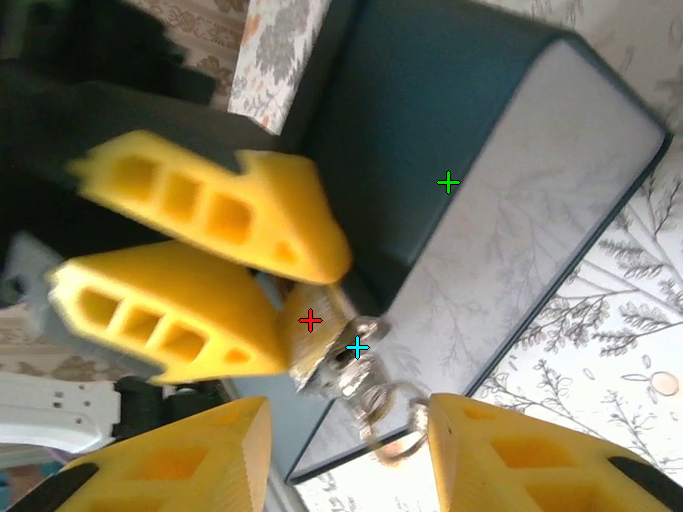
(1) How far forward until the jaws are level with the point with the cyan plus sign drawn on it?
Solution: Roughly 1.7 cm.
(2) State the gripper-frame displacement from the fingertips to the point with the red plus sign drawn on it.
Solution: 1.0 cm to the left; 1.0 cm up; 2.3 cm forward.
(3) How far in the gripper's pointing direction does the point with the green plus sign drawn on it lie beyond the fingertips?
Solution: Roughly 2.4 cm.
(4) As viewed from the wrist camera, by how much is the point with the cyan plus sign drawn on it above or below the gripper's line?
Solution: 0.6 cm up.
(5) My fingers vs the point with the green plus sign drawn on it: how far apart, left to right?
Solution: 2.3 cm to the right.
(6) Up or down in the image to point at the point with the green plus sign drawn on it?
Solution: Up.
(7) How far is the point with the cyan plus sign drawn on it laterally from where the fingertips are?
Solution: 0.2 cm to the right.
